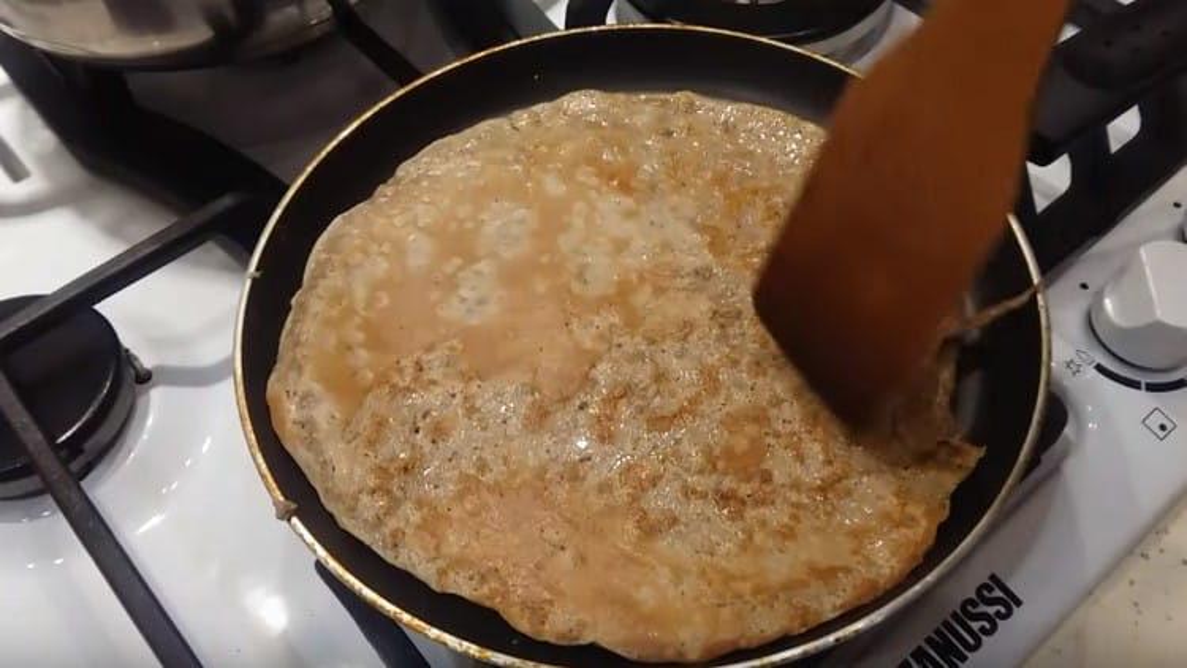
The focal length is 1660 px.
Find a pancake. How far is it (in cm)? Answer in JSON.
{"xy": [597, 383], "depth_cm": 50.0}
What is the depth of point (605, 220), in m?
0.534
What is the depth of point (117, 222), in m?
0.573
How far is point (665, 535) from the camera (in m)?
0.478
